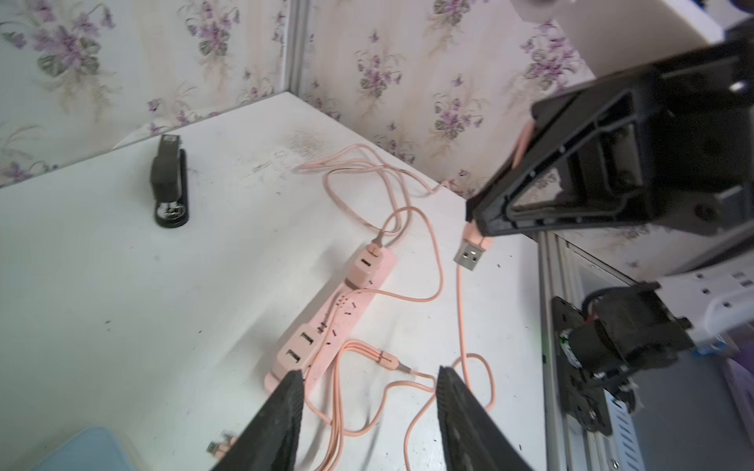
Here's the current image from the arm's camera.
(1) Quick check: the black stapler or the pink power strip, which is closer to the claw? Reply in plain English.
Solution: Pretty sure it's the pink power strip.
